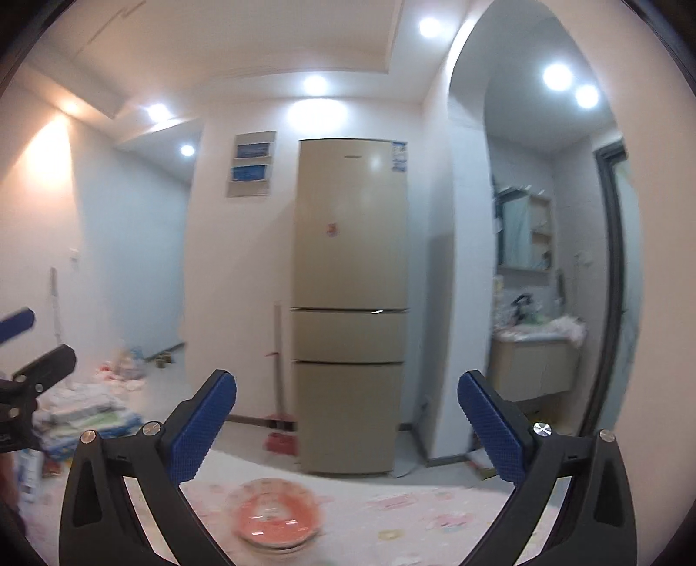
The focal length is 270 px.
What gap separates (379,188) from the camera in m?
1.158

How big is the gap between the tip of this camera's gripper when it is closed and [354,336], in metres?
1.073

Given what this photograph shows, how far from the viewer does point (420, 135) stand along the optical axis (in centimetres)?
164.2

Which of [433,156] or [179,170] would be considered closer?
[433,156]

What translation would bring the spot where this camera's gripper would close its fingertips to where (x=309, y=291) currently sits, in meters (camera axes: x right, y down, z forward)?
(-0.169, -0.044, 1.051)

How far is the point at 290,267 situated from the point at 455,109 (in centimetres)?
141.4

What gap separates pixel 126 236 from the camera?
82.77 inches

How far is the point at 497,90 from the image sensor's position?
1138mm

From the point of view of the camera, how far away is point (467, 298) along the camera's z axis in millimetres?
1269

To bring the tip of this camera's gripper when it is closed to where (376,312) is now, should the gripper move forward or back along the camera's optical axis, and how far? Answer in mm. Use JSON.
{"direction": "forward", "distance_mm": 1058}

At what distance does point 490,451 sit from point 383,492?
1.421 feet

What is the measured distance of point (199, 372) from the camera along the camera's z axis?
1691 millimetres

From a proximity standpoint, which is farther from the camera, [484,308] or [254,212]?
[254,212]

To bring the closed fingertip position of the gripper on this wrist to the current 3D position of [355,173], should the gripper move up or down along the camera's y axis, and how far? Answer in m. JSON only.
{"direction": "up", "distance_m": 0.590}

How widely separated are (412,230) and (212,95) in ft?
6.073

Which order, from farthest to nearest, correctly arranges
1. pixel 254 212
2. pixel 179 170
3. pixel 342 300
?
pixel 179 170, pixel 254 212, pixel 342 300

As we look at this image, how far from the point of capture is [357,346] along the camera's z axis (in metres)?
1.194

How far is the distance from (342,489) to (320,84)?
214.7 cm

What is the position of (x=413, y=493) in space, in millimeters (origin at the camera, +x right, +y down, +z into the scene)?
(121, 370, 382)

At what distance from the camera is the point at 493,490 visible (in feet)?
3.300

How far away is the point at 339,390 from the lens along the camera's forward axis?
3.937ft

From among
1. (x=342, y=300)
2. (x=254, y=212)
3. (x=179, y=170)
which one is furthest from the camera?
(x=179, y=170)

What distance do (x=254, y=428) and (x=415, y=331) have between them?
52.53 inches

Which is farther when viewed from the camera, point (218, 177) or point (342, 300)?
point (218, 177)

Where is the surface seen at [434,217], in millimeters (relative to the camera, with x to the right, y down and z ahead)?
(539, -469, 1550)

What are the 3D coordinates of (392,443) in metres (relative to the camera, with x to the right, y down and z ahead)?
(0.234, 0.780, 1.229)

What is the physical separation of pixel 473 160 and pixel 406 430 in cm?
185.0
